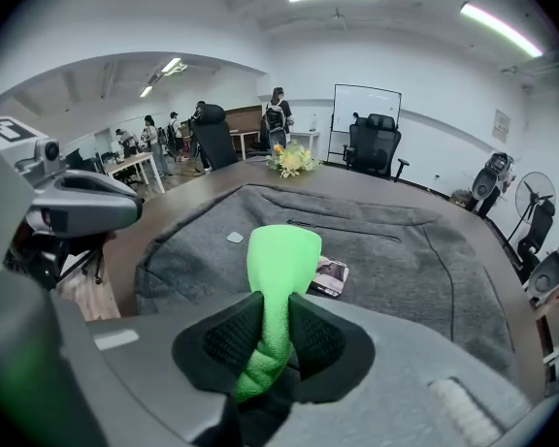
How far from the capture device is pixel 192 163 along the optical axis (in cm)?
369.7

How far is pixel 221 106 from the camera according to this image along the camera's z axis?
3.486m

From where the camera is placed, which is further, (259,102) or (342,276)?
(259,102)

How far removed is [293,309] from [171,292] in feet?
0.463

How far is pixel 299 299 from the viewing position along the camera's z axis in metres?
0.088

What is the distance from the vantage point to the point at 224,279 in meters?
0.162

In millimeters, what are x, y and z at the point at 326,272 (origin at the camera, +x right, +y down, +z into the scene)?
(53, 56, 158)

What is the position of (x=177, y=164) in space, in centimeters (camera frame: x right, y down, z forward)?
(-316.4, -182.7, 377.9)

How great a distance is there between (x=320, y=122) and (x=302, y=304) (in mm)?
3646

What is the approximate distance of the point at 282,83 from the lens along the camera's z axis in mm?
2513

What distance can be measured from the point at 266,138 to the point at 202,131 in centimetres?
270.7

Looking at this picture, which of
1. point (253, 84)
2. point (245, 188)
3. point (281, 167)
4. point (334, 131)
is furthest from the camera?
point (253, 84)

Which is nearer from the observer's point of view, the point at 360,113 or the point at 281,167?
the point at 281,167

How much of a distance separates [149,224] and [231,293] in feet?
1.028

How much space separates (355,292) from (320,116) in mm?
3605

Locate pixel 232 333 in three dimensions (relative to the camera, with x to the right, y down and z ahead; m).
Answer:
(-0.027, 0.063, 0.071)

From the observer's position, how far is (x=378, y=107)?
1.848m

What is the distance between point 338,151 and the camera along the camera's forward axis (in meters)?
2.832

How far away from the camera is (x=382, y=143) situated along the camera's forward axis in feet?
4.445

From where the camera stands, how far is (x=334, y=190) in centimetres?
42.8

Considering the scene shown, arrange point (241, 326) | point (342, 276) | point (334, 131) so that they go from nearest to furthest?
point (241, 326), point (342, 276), point (334, 131)

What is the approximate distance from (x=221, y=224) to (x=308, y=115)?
11.832 feet

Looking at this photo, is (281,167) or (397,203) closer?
(397,203)
